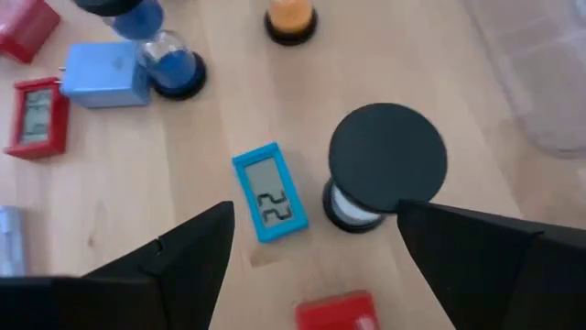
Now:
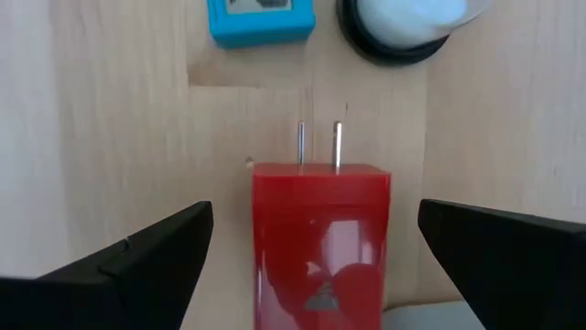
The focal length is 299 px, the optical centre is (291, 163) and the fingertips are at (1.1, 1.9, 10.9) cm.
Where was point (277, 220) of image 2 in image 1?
out of view
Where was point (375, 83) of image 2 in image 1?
[355, 243]
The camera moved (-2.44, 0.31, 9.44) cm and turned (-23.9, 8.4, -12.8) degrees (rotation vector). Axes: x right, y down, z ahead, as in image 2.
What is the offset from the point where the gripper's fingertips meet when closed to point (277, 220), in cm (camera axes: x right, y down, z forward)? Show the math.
Match in image 1: out of view, so can't triangulate
Depth: about 9.3 cm
Right of the camera = (x - centre x) * depth / focal length = (277 - 291) * 9.3 / 299 = -0.4 cm
Down from the camera = (y - centre y) * depth / focal length = (220 - 163) * 9.3 / 299 = 1.8 cm
Offset = (right, down, depth) - fingertips = (-0.4, 1.8, 9.3) - (1.1, 1.9, 10.9) = (-1.5, -0.1, -1.6) cm
Between the fingers? yes
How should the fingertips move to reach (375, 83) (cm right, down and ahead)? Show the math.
Match in image 1: (355, 243)
Lens distortion: small
Corrected for the turn = (355, 243) rotated by (23.9, -8.4, 12.8) degrees = (304, 123)
Parallax in x = 304 - 375 = -71 px
Pixels from centre = 304 - 291 = 13 px
Depth = (focal length * move right - pixels from centre * move ahead) / parallax = (299 * (-2.44) - 13 * 9.44) / (-71) = (-729.56 - 122.72) / (-71) = -852.28 / (-71) = 12.0 cm
Right of the camera = (x - centre x) * depth / focal length = (375 - 291) * 12.0 / 299 = 3.4 cm
Down from the camera = (y - centre y) * depth / focal length = (83 - 163) * 12.0 / 299 = -3.2 cm
Offset = (right, down, depth) - fingertips = (3.4, -3.2, 12.0) - (1.1, 1.9, 10.9) = (2.3, -5.1, 1.1) cm
Between the fingers? no
